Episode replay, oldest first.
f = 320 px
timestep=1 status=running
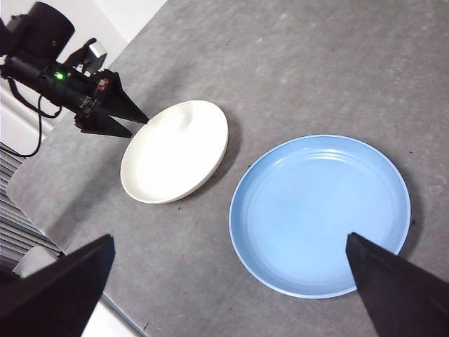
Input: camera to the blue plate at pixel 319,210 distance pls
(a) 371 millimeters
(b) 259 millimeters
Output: a
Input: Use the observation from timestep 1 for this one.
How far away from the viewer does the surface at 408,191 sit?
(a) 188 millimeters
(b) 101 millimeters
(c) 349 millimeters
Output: c
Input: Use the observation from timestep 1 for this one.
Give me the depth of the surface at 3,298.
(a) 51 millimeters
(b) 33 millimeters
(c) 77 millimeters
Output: c
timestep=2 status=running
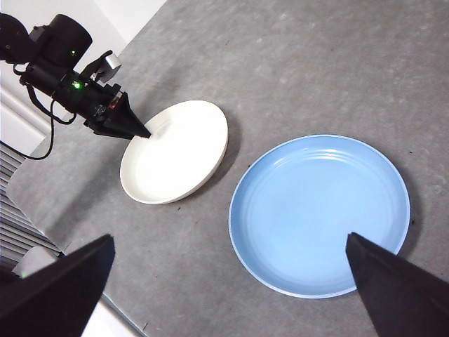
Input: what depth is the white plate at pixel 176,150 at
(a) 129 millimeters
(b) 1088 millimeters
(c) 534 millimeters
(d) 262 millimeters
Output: c
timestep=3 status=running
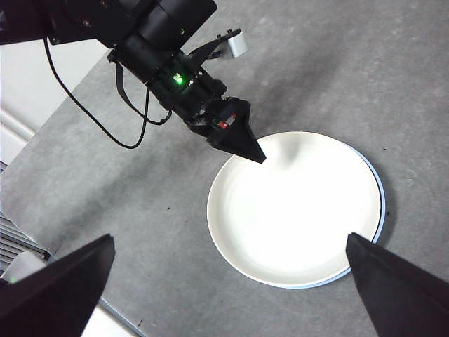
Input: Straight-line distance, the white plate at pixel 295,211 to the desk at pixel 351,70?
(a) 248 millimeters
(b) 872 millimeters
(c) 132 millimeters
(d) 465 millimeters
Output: a
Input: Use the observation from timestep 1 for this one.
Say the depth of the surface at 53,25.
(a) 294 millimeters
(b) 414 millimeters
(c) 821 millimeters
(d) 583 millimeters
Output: b
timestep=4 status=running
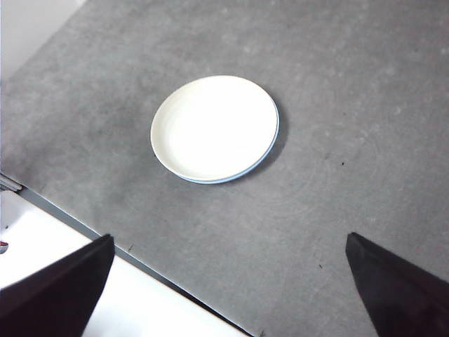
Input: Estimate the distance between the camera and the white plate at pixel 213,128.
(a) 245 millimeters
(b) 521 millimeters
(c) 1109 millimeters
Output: b
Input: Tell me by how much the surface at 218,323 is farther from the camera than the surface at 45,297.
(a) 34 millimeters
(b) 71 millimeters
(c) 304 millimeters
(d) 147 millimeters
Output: c
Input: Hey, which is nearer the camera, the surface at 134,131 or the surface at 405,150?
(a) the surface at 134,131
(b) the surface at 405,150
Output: b
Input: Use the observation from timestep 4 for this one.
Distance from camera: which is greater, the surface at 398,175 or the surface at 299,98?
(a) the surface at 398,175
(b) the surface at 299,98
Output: b
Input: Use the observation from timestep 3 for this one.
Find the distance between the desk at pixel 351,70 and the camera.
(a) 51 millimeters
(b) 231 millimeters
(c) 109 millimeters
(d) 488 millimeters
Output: d
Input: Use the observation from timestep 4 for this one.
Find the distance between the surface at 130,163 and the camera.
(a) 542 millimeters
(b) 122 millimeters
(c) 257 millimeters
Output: a
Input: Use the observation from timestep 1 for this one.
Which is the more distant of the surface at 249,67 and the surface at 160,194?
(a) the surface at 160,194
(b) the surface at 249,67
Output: b
